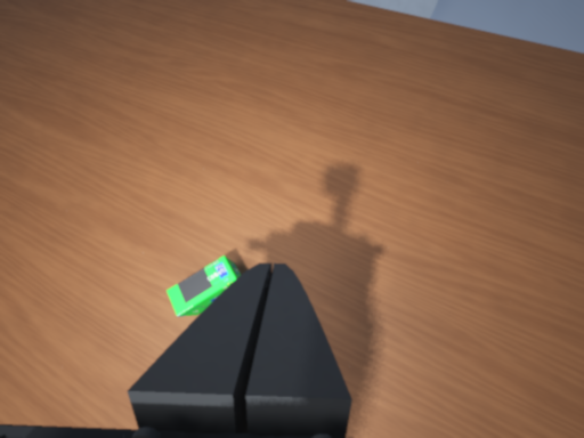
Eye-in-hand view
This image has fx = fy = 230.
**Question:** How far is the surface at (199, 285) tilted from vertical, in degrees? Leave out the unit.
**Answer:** 90

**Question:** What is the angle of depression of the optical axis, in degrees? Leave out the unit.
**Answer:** 69

